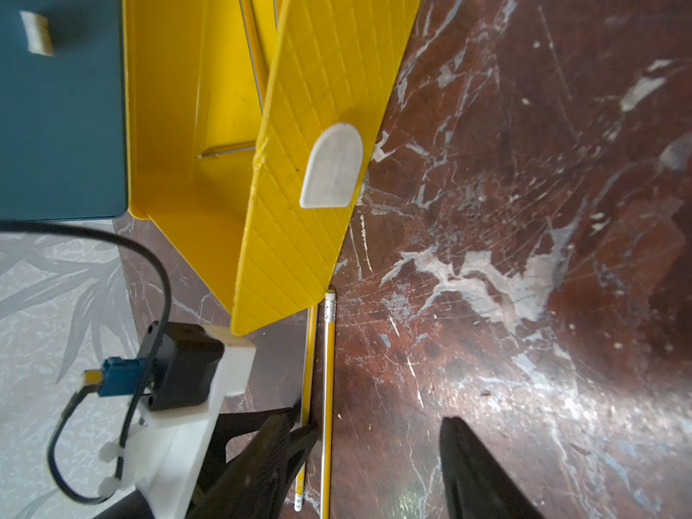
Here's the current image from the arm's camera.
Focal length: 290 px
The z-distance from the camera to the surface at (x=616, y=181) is 98 millimetres.
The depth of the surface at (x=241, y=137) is 238 millimetres.
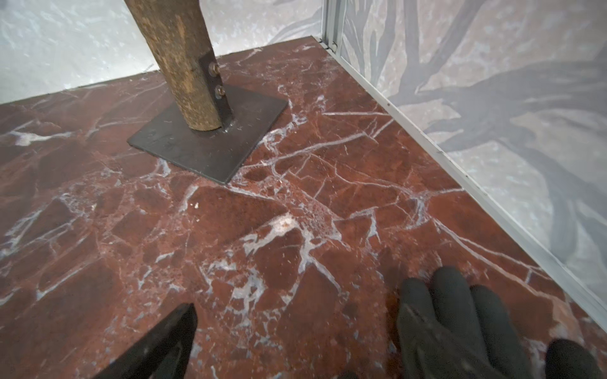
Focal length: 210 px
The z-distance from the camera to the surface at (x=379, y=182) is 218 millimetres.
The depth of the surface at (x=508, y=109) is 218 millimetres.
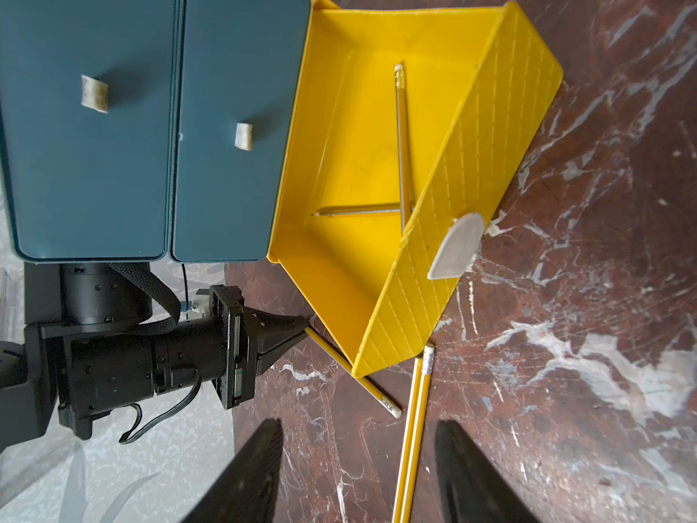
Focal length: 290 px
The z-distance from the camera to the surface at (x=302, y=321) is 352 millimetres.
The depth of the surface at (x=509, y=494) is 63 millimetres.
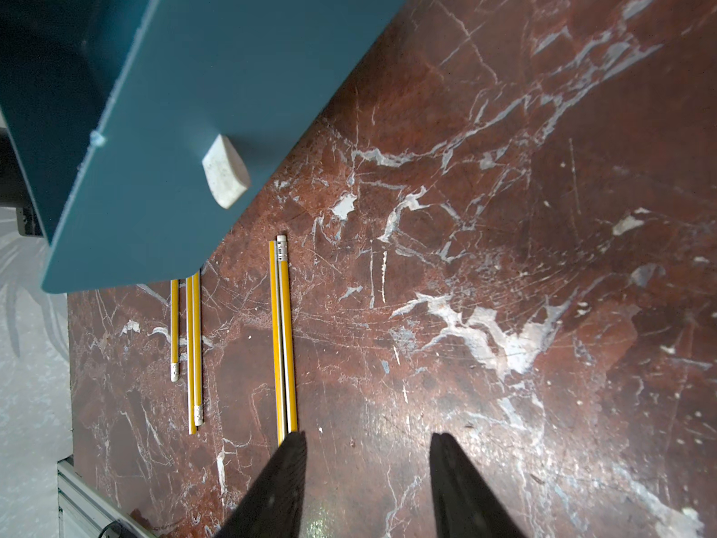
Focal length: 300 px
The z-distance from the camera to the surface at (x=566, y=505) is 152 millimetres.
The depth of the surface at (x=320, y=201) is 230 millimetres.
